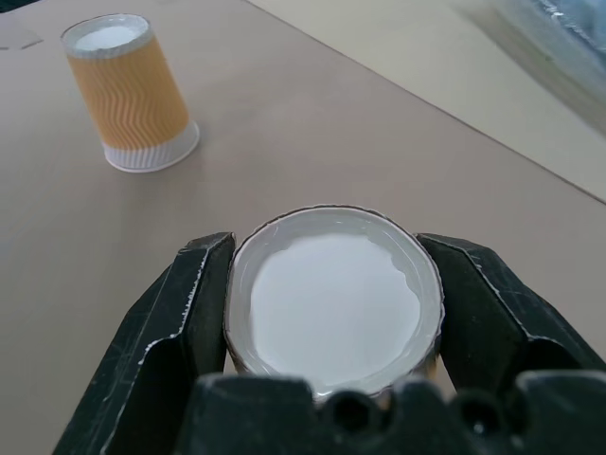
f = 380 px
Can you measure pixel <529, 149> to pixel <172, 318>, in cm? Leave out the unit. 30.5
Give me the range from the camera to pixel <359, 246>. I need it in cm. Leave out the unit. 9.4
Can you tell how far pixel <540, 198> is from the camera, in cm? Leave out the unit. 25.0
Need the closer of pixel <172, 318> and pixel <322, 223> to the camera. pixel <172, 318>
How far is pixel <276, 17> beyond pixel <529, 149> as seen from the camera, in cm? Leave out the unit. 16.4
Find the depth of pixel <252, 119>. I need it in cm. Leave out the unit. 30.9
How far apart, point to point, are pixel <359, 246> and pixel <276, 17>, in cm? Leave out the unit. 43.6
what's the real distance pixel <252, 119> to pixel <540, 198>
I need it in cm. Leave out the unit. 22.1
